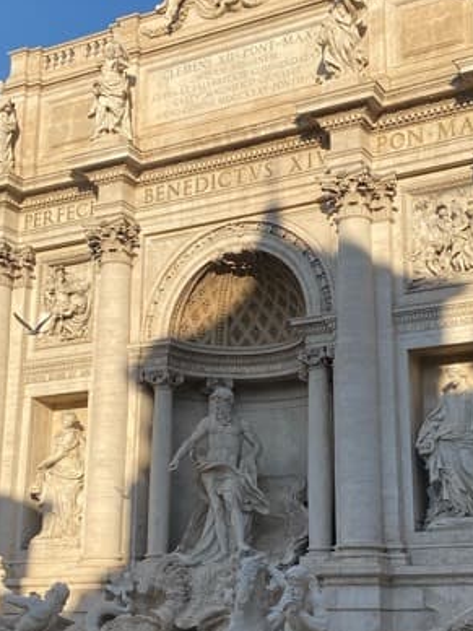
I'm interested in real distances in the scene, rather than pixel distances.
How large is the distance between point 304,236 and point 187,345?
334 cm

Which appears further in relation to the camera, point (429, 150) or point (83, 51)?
point (83, 51)

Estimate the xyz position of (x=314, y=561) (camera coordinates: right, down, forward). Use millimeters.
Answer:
(1338, 4216, 18114)

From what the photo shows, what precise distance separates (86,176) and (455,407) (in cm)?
939

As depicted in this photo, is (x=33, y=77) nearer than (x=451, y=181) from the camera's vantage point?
No

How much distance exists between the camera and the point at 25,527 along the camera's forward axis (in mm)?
22198

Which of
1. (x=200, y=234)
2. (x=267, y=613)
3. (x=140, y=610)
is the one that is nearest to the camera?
(x=267, y=613)

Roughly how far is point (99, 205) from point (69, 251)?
1614mm

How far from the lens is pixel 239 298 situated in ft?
73.5

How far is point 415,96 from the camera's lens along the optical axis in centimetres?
1965

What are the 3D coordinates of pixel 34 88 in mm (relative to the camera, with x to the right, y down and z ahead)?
(-4696, -5291, 25073)

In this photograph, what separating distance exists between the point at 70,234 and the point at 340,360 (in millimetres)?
7451

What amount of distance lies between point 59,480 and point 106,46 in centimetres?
967

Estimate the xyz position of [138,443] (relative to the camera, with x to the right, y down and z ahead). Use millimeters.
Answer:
(-1941, 2544, 21240)

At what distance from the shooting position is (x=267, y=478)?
21.2 meters

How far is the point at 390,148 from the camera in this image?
20.1m

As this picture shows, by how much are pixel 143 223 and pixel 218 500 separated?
6.14 metres

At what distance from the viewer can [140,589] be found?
61.3ft

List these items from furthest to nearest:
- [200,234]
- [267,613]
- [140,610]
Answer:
[200,234] > [140,610] > [267,613]

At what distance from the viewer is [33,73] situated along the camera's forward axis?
25.4m

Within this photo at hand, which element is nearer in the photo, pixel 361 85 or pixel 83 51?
pixel 361 85

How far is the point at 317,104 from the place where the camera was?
19.9m

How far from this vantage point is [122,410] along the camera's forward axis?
21.2m
